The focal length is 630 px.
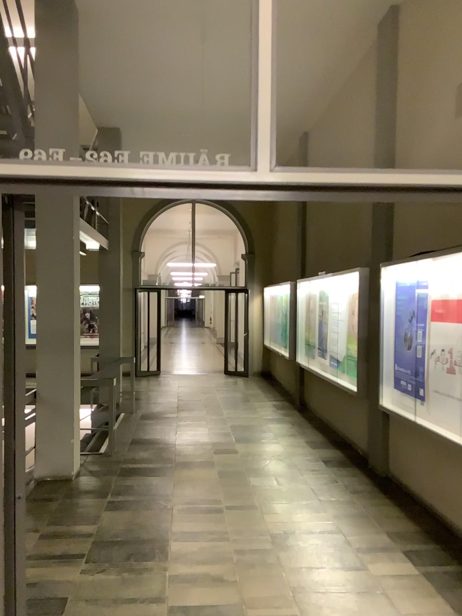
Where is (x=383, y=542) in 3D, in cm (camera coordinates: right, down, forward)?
(112, 173, 462)

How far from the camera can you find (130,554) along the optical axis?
4316 mm

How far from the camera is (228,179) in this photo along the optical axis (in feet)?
6.61

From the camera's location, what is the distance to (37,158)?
77.5 inches

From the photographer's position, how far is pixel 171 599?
3674 millimetres

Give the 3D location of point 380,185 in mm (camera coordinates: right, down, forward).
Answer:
(488, -400, 2080)

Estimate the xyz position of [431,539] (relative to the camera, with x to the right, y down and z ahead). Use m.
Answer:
(1.50, 1.74, 4.70)

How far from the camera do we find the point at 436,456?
4.92 metres

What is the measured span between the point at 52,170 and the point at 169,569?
302 centimetres

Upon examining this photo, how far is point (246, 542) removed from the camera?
454 centimetres

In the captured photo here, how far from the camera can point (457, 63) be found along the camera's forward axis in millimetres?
4862

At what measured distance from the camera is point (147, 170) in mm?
1962

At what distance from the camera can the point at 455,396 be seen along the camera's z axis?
4692mm
